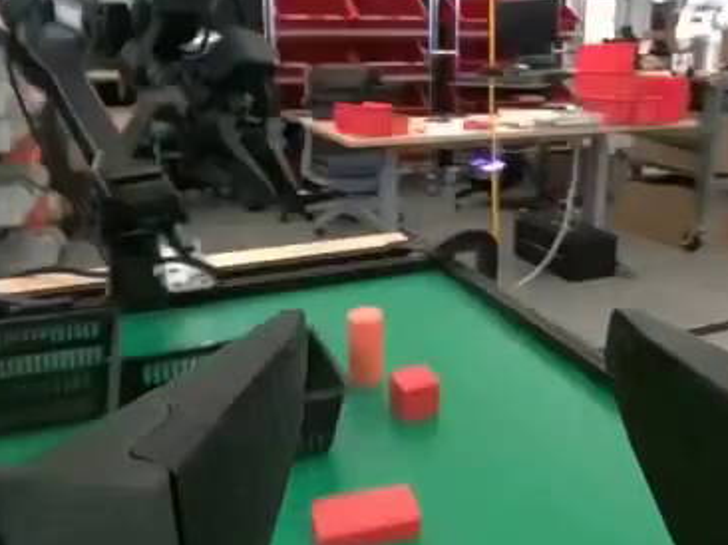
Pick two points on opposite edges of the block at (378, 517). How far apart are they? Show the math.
Physical size ≈ 6.0 cm
Opposite edges: (313, 528), (419, 511)
Apparent size = √((419 − 313)² + (528 − 511)²) = 107 px
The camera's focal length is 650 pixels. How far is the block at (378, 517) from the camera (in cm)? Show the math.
Depth = focal length × physical size ÷ apparent size = 650 × 6.0 ÷ 107 = 36.4 cm
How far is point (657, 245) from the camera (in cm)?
344.8
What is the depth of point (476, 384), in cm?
52.6
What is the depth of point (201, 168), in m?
0.538
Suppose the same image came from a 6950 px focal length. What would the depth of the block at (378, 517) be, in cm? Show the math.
Depth = focal length × physical size ÷ apparent size = 6950 × 6.0 ÷ 107 = 389.7 cm
